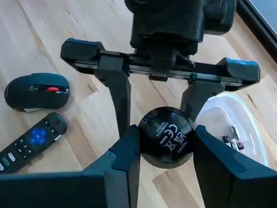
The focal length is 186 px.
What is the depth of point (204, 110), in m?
0.303
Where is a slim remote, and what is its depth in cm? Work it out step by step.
Location: (23, 144)
Endpoints: (16, 138), (32, 158)
Size in pixels = √((32 − 16)² + (158 − 138)²) = 26 px
Physical size ≈ 3.7 cm
Depth = focal length × physical size ÷ size in pixels = 186 × 3.7 ÷ 26 = 26.5 cm
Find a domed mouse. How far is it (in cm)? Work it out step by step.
Location: (37, 91)
Endpoints: (4, 95), (69, 88)
Size in pixels = √((69 − 4)² + (95 − 88)²) = 65 px
Physical size ≈ 9.5 cm
Depth = focal length × physical size ÷ size in pixels = 186 × 9.5 ÷ 65 = 27.2 cm
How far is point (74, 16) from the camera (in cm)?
32.5
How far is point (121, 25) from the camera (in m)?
0.324
